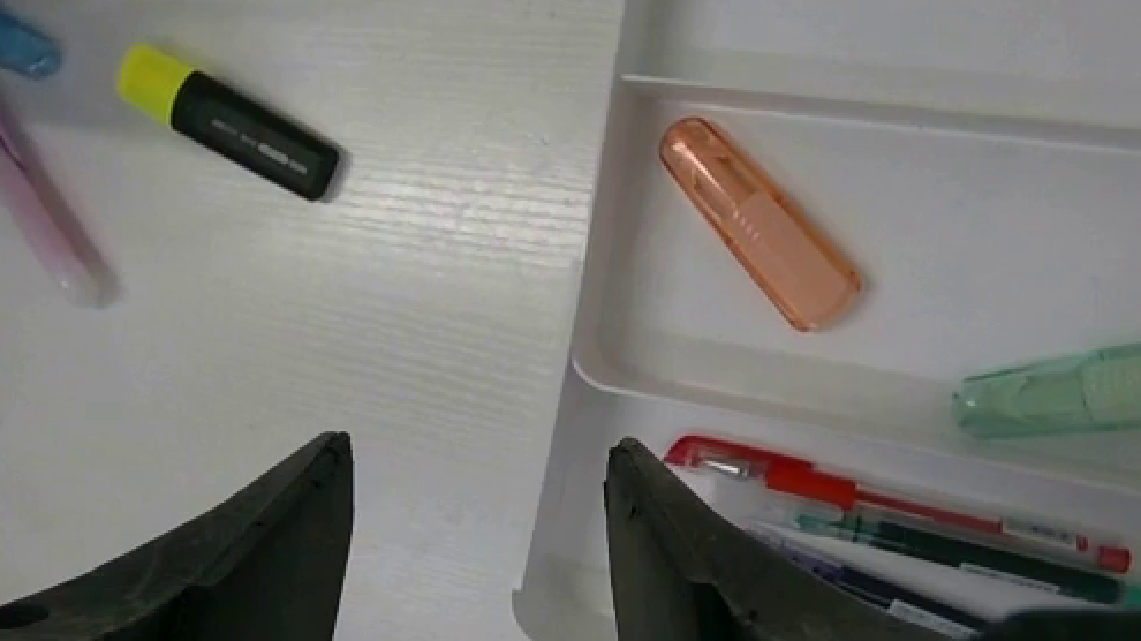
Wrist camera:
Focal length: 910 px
Estimate the distance between the camera and the red pen near (784, 473). In cm, please. Number only. 31.4
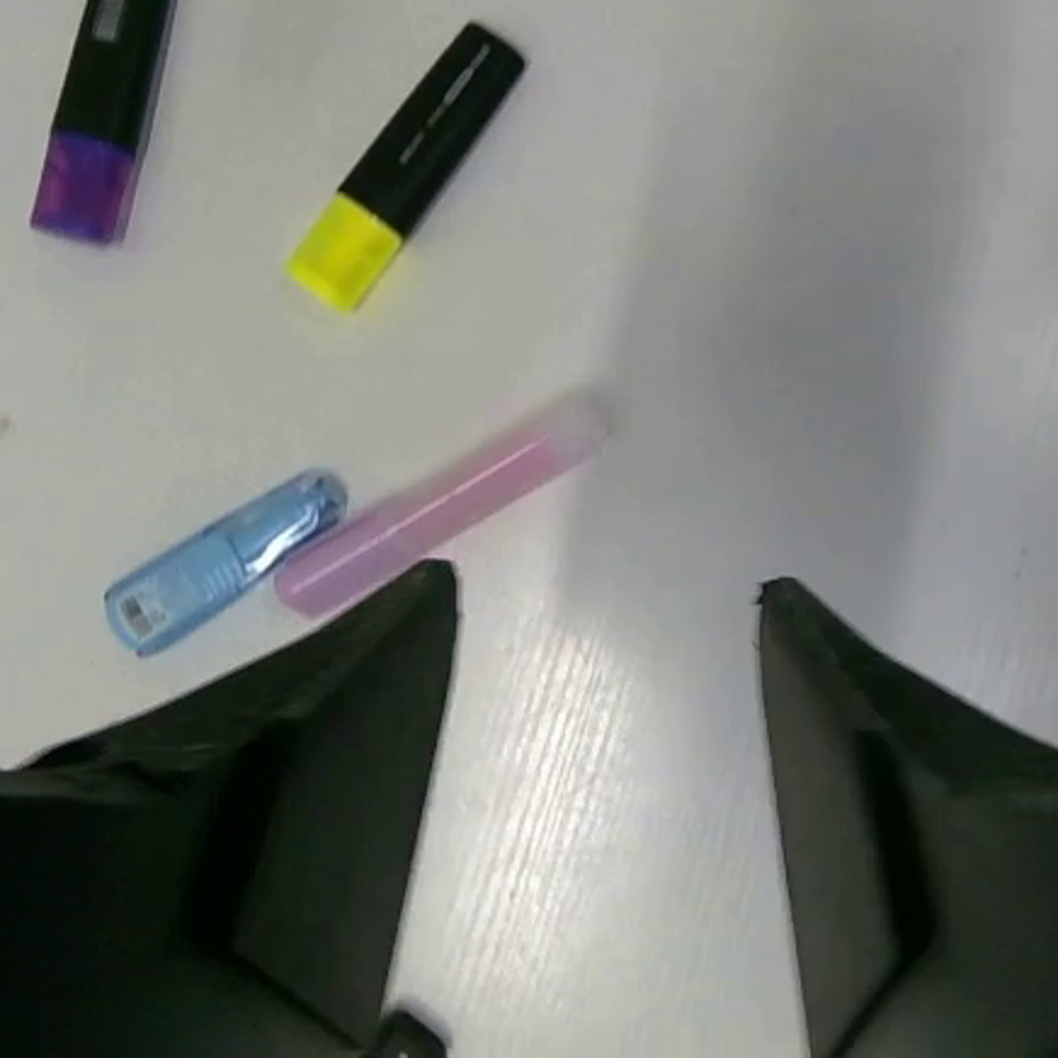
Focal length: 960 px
Estimate the distance between the camera and the blue marker near (195, 578). In cm, please. Number only. 31.0
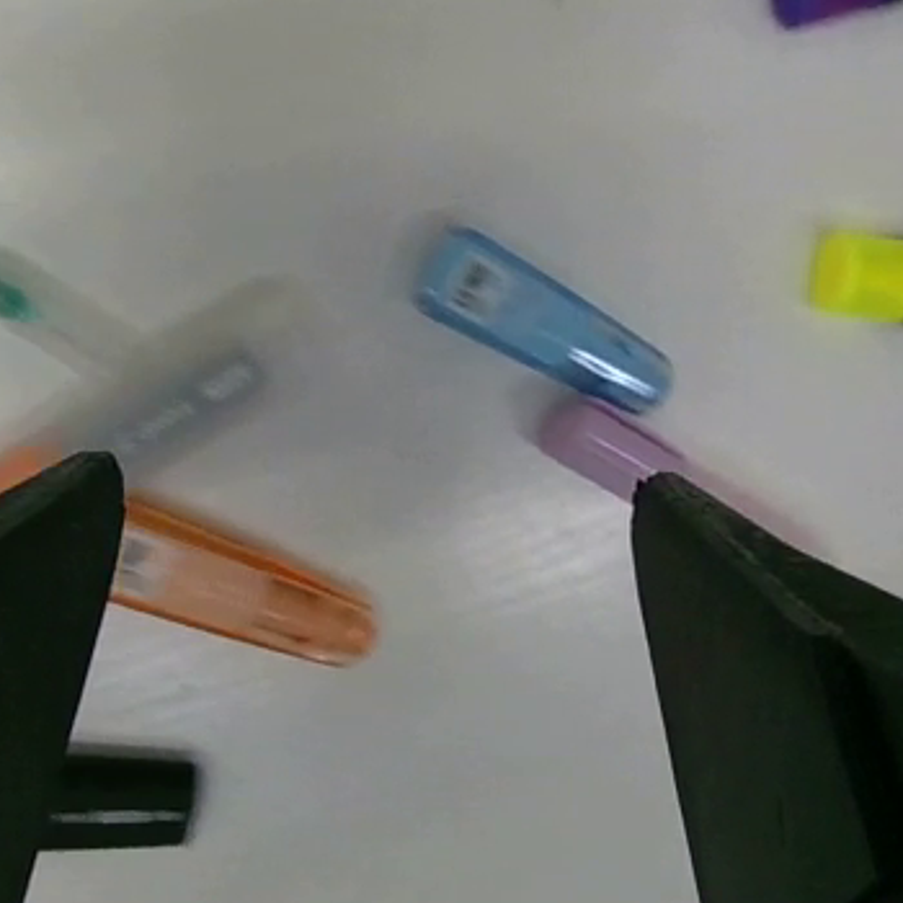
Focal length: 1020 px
Estimate the distance between the camera and the yellow-capped highlighter near (891, 279). In cm, please. Number only. 31.3
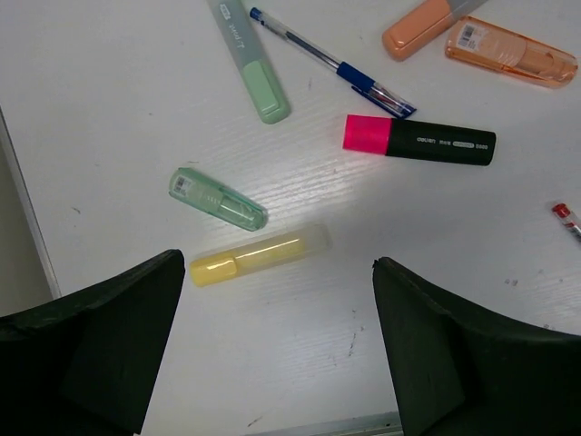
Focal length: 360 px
Estimate the distance between the camera and the blue marker near (374, 91). In cm, please. Number only. 26.1
